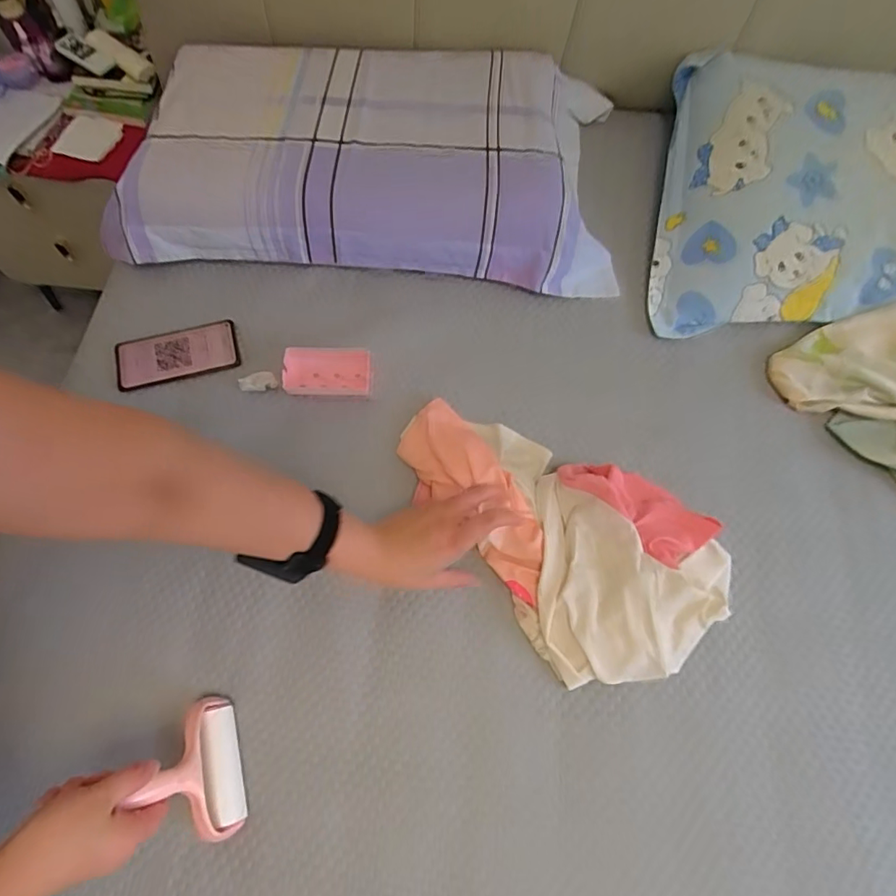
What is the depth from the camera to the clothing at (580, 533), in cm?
58.6
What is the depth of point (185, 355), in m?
0.681
